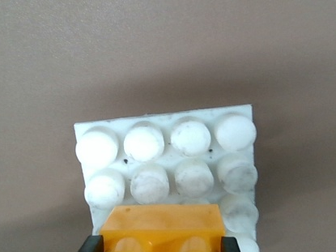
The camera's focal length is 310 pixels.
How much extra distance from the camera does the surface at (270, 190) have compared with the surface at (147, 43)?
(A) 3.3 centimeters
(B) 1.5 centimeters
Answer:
(A) 3.3 centimeters
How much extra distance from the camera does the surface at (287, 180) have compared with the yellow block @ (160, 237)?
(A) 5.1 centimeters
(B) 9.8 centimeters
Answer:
(B) 9.8 centimeters
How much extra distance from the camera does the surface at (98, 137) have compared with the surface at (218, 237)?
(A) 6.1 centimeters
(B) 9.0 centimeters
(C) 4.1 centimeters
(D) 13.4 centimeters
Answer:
(A) 6.1 centimeters
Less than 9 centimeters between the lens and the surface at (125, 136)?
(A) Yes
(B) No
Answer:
(B) No
